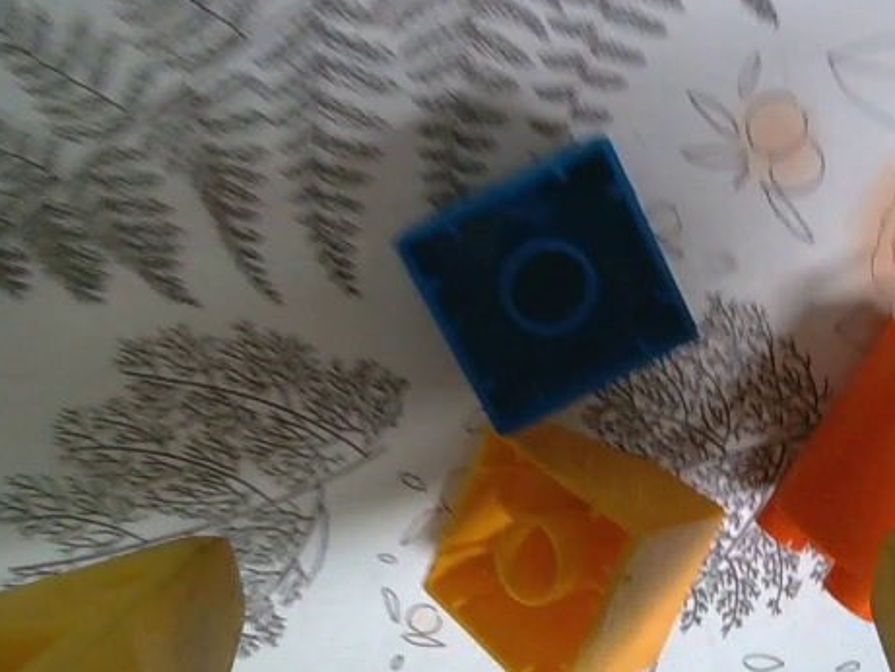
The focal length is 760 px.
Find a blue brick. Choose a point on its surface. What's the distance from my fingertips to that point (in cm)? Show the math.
Where the fingertips would meet: pixel (557, 567), depth ≈ 9.4 cm
Blue brick: pixel (546, 284), depth ≈ 10.6 cm
Forward = object depth - fingertip depth = 10.6 - 9.4 = 1.2 cm
Right of the fingertips ≈ -0.1 cm
Down from the fingertips ≈ -3.5 cm
Distance = √(forward² + right² + down²) = √(1.2² + (-0.1)² + (-3.5)²) = 3.7 cm
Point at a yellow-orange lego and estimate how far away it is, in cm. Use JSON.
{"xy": [577, 542], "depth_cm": 11.2}
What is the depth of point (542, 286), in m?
0.11
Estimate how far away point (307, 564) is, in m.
0.13
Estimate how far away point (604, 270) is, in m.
0.10
